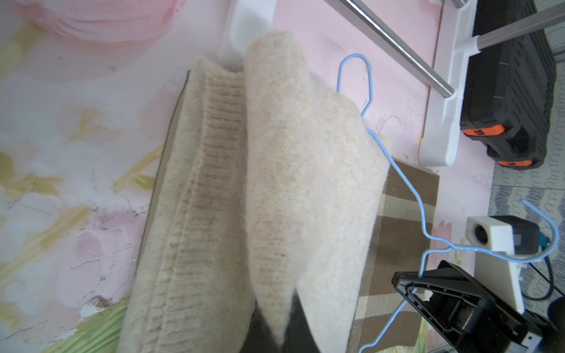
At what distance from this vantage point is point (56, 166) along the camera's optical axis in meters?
0.143

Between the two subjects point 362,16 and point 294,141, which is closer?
point 294,141

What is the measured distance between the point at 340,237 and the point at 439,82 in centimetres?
32.1

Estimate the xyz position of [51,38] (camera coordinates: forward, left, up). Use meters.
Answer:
(0.139, 0.160, 0.089)

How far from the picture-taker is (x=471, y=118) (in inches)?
14.62

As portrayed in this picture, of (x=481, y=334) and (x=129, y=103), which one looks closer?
(x=129, y=103)

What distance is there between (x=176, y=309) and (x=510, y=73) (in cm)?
59.7

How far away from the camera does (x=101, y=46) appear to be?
0.496 ft

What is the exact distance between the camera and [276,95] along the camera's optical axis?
0.094 metres

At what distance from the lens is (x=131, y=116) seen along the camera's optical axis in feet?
0.530

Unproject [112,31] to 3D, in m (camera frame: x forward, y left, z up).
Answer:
(0.154, 0.130, 0.103)

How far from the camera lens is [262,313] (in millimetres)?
69

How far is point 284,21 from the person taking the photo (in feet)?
0.731

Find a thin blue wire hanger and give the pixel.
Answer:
(405, 183)

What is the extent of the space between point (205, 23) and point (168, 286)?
0.215 meters

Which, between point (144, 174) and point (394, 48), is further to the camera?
point (394, 48)

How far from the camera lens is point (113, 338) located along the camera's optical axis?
0.162 meters

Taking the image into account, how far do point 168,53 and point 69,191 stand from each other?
127 millimetres
